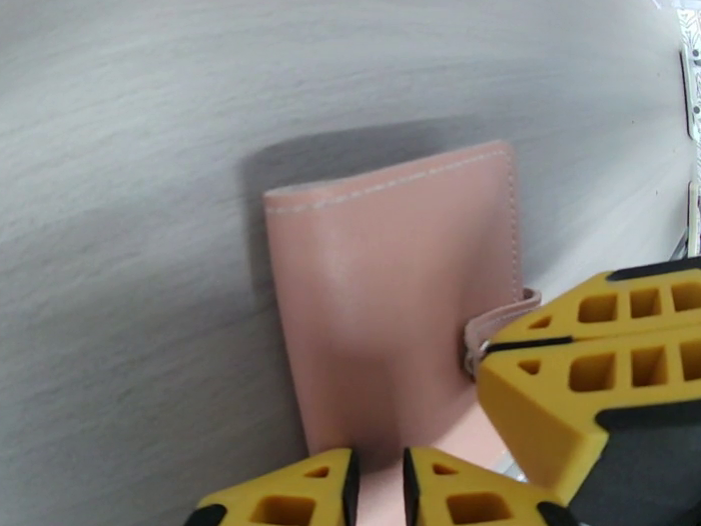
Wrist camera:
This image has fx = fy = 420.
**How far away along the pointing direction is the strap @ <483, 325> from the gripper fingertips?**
roughly 2.7 cm

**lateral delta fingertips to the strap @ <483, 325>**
2.7 cm to the right

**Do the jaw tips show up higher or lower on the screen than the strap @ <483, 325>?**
lower

